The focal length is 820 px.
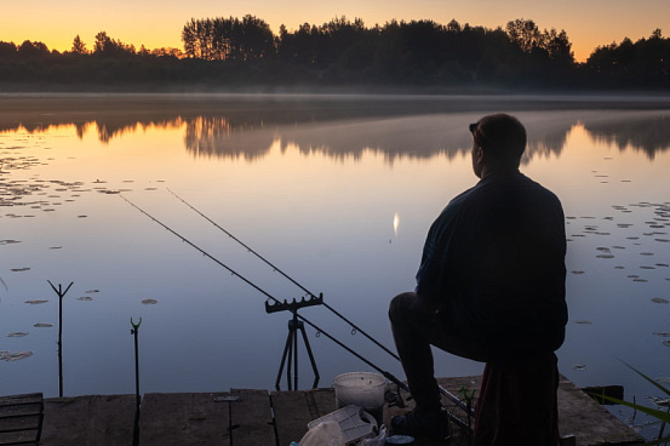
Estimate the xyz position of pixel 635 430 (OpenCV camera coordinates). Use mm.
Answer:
(1305, 902, 3545)

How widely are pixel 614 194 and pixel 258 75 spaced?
202ft

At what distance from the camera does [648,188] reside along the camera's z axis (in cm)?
1181

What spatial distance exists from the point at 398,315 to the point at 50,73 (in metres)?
70.0

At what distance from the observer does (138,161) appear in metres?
15.2

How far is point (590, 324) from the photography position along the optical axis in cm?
557

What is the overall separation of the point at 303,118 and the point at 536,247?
26425 millimetres

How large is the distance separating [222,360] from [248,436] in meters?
1.54

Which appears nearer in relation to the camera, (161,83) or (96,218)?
(96,218)

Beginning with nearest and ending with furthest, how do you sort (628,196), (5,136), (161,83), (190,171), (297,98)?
1. (628,196)
2. (190,171)
3. (5,136)
4. (297,98)
5. (161,83)

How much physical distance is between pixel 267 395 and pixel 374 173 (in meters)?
9.73

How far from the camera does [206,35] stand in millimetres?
72086

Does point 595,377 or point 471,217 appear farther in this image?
point 595,377

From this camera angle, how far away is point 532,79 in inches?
2879

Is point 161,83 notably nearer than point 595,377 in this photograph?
No

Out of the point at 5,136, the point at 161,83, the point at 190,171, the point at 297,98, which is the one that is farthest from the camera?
the point at 161,83

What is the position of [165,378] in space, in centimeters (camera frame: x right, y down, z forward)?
(-94, 86, 456)

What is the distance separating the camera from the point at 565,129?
24.7m

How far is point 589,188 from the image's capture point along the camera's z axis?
38.6 ft

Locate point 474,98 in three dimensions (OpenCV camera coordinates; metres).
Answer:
(9.65, -8.60, 56.64)

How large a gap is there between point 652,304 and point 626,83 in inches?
2877

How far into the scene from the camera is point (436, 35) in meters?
74.6

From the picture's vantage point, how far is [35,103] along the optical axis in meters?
43.2
